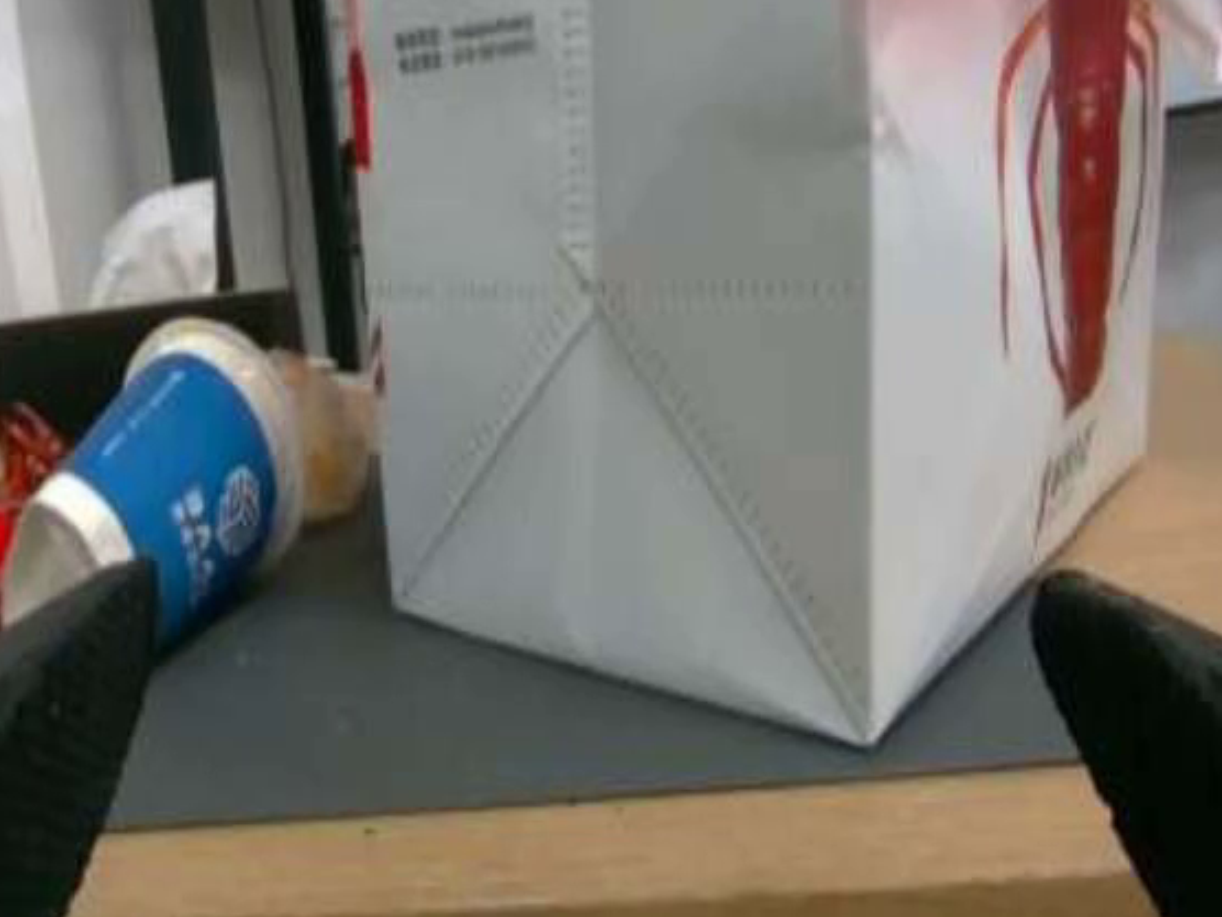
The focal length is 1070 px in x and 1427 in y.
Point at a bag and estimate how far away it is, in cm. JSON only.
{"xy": [763, 236], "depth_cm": 26.5}
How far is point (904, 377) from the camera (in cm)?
25.8
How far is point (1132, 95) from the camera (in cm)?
35.2
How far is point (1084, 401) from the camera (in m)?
0.35
